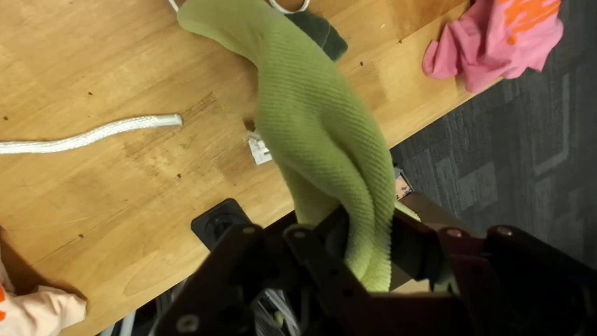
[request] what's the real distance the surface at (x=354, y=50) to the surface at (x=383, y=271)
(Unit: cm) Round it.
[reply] The distance of the surface at (x=354, y=50) from the surface at (x=383, y=271) is about 39 centimetres.
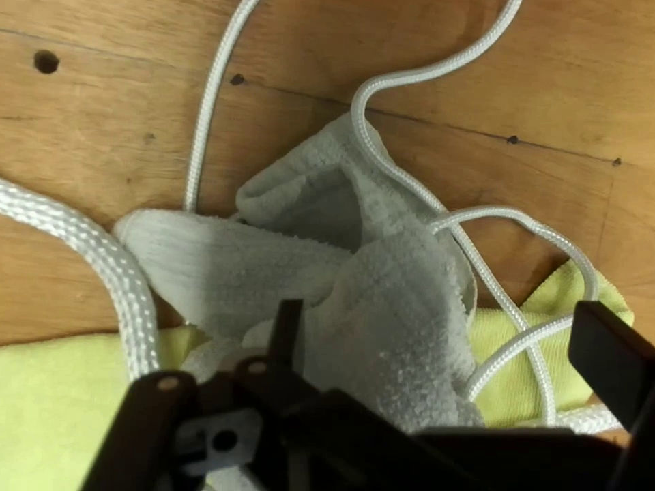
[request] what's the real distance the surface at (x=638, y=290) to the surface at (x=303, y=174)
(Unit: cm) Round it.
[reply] The distance of the surface at (x=638, y=290) from the surface at (x=303, y=174) is about 22 centimetres.
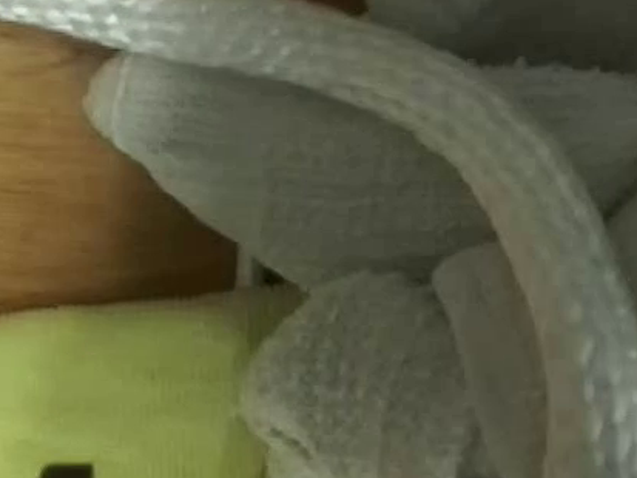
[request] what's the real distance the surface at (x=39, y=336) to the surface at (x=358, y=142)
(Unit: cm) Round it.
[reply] The distance of the surface at (x=39, y=336) from the surface at (x=358, y=142) is about 8 centimetres.
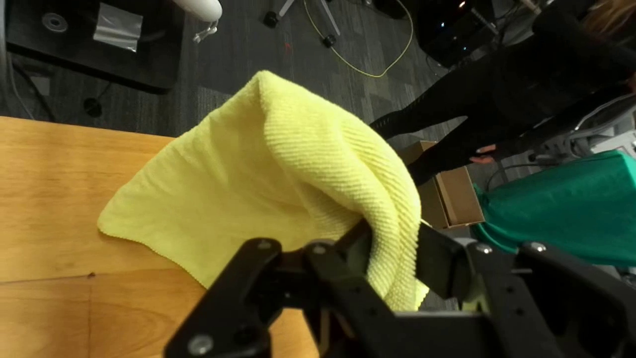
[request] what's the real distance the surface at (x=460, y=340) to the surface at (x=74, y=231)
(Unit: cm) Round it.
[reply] The distance of the surface at (x=460, y=340) from the surface at (x=74, y=231) is about 34 centimetres.
